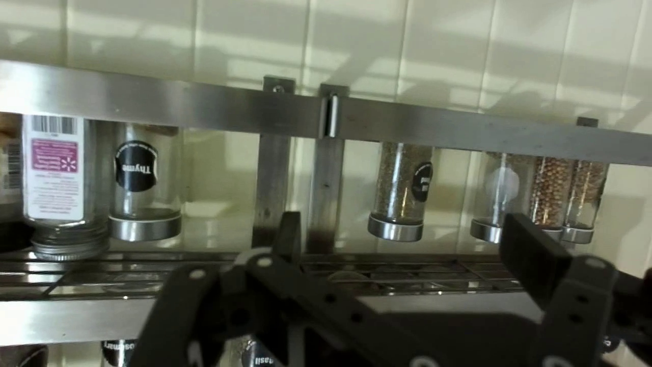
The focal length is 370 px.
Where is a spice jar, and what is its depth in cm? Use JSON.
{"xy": [395, 225], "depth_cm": 28.4}
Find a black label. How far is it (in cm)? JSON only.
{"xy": [136, 154], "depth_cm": 22.7}
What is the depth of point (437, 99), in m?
0.333
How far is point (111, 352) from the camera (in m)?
0.255
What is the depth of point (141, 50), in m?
0.271
